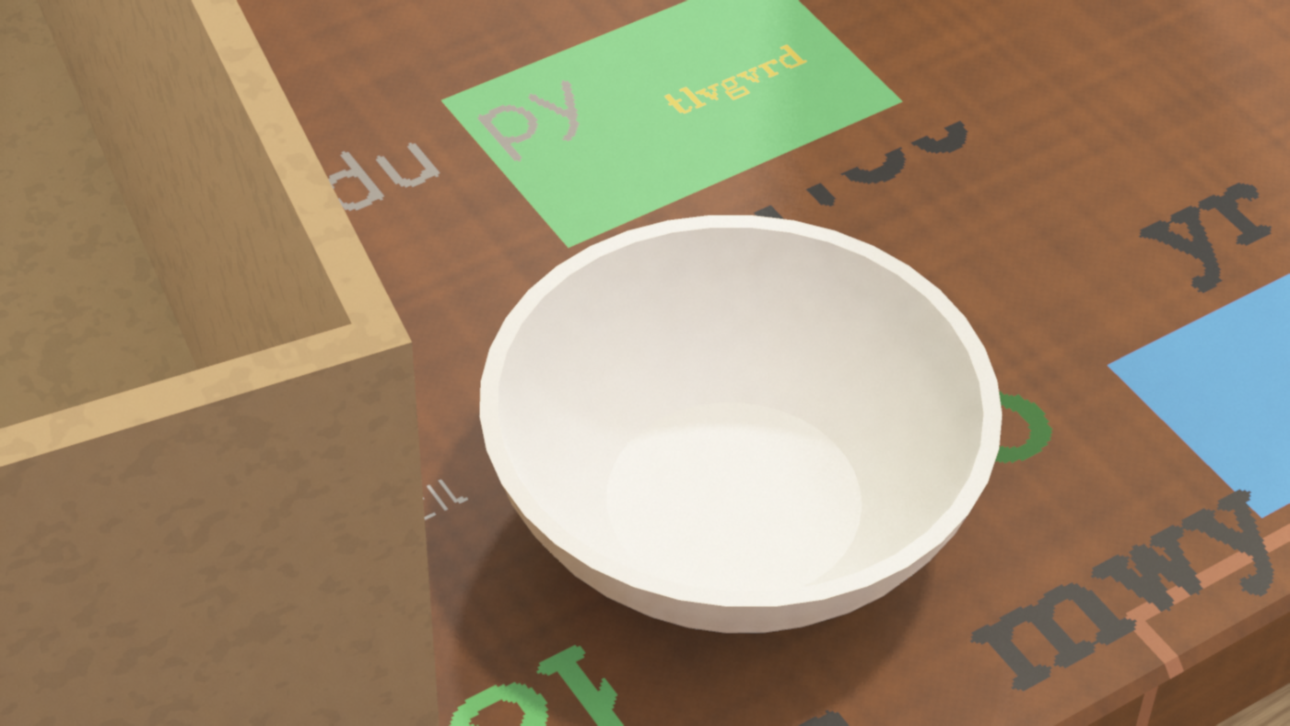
The vector from the bowl seen at (x=740, y=420) to pixel (x=852, y=427) has a length of 2 cm.
The range from the camera to pixel (x=23, y=104) is 53 cm.
The bowl seen at (x=740, y=420) sits 47 cm from the camera.
In this image, the depth of pixel (x=193, y=716) is roughly 36 cm.
Going straight from pixel (x=145, y=201) to pixel (x=1003, y=452) covers 16 cm.
The distance from pixel (x=433, y=559) to pixel (x=593, y=238) is 8 cm.
